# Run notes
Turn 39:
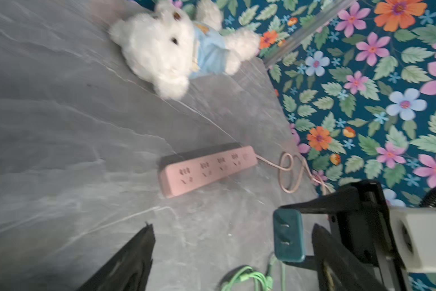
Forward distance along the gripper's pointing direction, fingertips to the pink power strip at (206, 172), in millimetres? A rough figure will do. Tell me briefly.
Still 197 millimetres.
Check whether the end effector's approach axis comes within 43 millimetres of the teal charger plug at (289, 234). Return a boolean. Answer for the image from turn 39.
false
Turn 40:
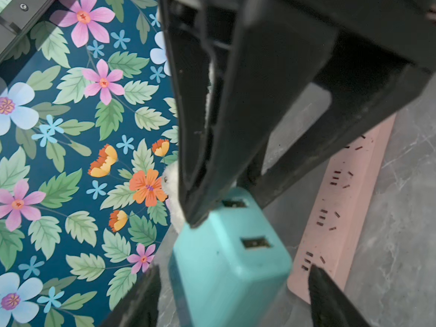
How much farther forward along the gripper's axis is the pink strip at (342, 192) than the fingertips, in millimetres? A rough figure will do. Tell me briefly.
Approx. 142 millimetres.
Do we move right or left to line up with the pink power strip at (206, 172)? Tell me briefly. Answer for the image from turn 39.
Looks like left.
